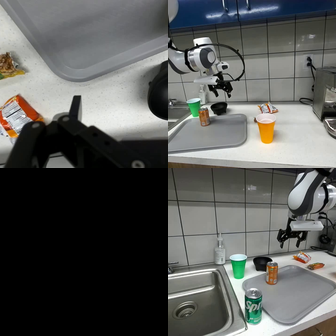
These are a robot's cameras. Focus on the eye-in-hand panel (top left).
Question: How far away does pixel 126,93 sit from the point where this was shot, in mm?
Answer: 370 mm

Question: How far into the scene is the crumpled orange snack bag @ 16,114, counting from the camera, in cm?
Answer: 38.2 cm

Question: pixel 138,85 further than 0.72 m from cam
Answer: nope

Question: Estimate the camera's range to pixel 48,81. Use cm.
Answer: 36.0 cm

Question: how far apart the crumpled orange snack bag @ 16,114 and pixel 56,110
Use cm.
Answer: 8.6 cm

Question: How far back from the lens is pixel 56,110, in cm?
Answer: 41.3 cm

